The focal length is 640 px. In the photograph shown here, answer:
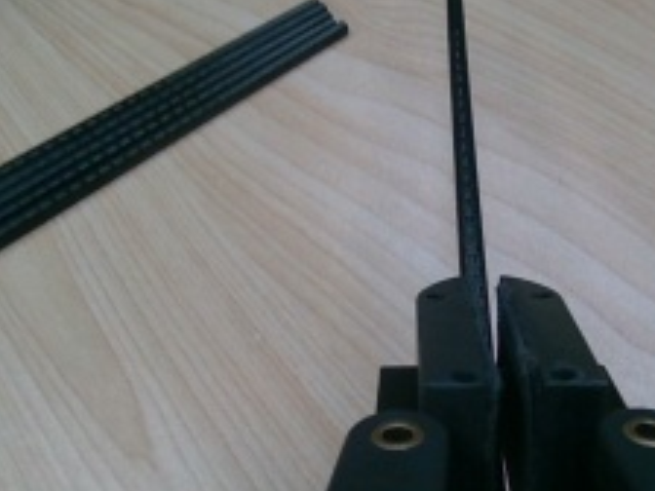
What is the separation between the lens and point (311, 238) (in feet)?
0.611

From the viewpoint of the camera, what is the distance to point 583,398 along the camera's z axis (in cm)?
7.1

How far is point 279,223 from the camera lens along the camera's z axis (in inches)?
7.52

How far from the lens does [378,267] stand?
176mm

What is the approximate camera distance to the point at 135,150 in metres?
0.214

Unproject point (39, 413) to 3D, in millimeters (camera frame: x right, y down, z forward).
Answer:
(-71, 43, 170)

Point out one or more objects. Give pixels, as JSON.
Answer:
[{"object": "rod", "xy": [463, 121]}]

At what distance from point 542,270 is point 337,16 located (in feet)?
0.431

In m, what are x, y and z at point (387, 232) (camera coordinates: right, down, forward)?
(0.018, -0.004, 0.182)

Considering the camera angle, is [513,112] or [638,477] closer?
[638,477]

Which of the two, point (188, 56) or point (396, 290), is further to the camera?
point (188, 56)

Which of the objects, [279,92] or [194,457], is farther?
[279,92]

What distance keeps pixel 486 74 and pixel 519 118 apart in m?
0.023

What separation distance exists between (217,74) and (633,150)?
0.140 metres

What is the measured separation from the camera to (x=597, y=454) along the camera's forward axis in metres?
0.067

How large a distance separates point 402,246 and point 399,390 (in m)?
0.096

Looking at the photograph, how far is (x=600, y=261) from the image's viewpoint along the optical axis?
164mm

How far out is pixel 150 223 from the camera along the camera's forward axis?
200mm
